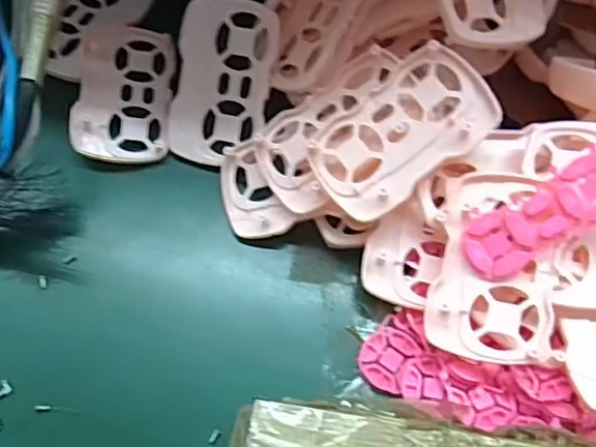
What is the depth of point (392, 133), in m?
0.29
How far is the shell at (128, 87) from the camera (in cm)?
34.7
